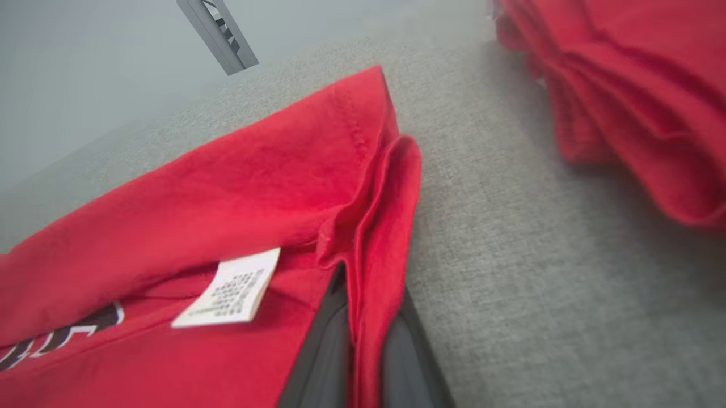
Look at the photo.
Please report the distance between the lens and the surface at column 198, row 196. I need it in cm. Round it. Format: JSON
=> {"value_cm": 12}
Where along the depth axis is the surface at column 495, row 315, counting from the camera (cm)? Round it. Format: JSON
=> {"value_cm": 8}
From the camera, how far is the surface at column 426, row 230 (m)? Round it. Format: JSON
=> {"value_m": 0.10}
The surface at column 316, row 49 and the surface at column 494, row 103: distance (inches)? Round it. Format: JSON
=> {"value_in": 8}
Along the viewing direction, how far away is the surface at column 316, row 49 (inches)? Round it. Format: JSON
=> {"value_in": 10}
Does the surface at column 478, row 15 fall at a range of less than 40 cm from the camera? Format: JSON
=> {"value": true}
